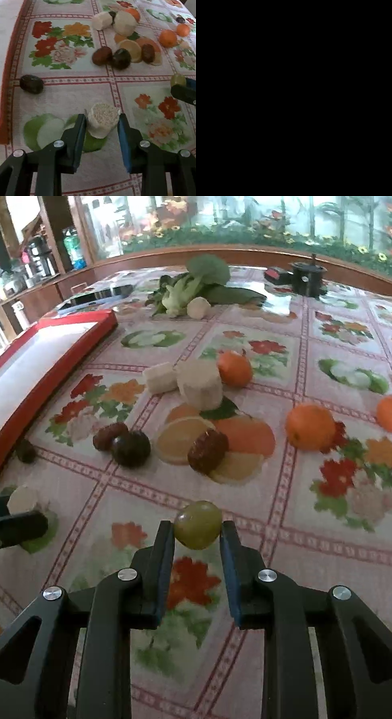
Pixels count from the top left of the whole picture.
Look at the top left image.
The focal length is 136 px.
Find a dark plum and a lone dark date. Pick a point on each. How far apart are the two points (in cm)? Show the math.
Dark plum: at (121, 58), depth ≈ 16.4 cm
Lone dark date: at (31, 84), depth ≈ 12.5 cm
Offset across the image ≈ 9.9 cm
Depth offset = 16.4 − 12.5 = 3.9 cm
Straight-line distance = √(offset across the image² + depth offset²) = √(9.9² + 3.9²) = 10.6 cm
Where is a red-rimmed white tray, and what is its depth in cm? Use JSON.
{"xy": [10, 54], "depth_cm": 12.3}
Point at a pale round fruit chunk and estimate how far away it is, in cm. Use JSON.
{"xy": [102, 121], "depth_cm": 10.5}
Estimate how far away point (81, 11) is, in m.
0.221
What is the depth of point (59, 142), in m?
0.076
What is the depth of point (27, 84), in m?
0.124
